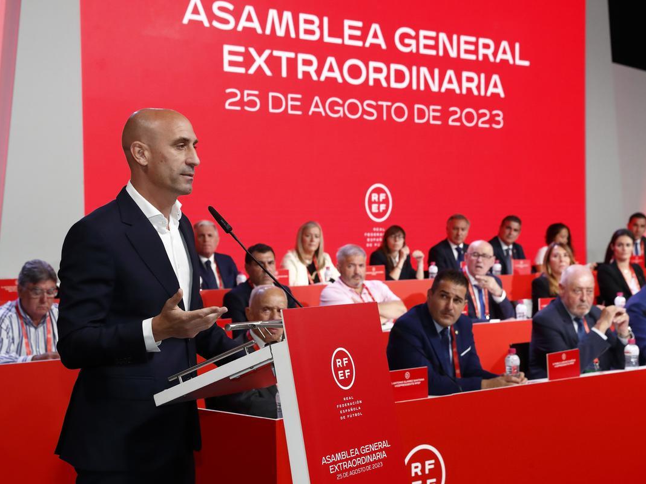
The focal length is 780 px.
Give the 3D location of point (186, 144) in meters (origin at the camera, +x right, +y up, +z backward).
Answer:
(-0.32, 0.23, -1.81)

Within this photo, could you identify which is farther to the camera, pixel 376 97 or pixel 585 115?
pixel 585 115

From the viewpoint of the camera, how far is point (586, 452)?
278cm

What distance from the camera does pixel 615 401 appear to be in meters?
2.88

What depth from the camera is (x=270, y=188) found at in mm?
7639

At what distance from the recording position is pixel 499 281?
6.14 m

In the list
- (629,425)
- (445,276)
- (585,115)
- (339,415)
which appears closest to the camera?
(339,415)

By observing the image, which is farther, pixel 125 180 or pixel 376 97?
pixel 376 97

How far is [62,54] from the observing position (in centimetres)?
657

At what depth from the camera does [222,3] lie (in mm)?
7302

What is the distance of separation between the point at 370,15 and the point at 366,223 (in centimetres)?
219

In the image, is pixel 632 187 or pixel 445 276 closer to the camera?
pixel 445 276

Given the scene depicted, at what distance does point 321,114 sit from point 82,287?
6461mm

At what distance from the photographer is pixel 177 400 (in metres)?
1.68

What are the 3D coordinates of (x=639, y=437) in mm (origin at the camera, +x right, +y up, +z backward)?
(1192, -735, -2943)

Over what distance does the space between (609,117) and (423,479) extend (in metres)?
8.68

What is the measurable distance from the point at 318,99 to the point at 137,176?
626 centimetres

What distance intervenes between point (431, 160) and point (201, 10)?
9.91 ft

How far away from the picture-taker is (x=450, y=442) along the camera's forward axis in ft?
8.06

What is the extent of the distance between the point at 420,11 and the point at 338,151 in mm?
1868

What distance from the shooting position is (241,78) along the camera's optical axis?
7.44 meters

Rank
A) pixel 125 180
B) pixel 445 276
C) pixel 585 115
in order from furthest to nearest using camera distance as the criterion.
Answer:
pixel 585 115, pixel 125 180, pixel 445 276

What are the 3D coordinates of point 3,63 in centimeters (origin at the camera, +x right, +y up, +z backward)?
(-275, 153, -666)
